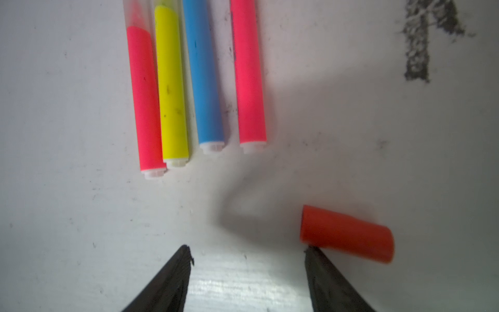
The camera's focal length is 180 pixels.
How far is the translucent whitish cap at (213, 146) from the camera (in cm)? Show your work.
Real span ≈ 1.3 cm
Endpoints: (201, 148), (223, 146)
Span in pixels = √((223 − 201)² + (148 − 146)²) = 22 px
Distance = focal length × real span ÷ span in pixels = 180 × 1.3 ÷ 22 = 10.6 cm
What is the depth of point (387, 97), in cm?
8.9
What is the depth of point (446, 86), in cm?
8.2
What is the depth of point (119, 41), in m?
0.138
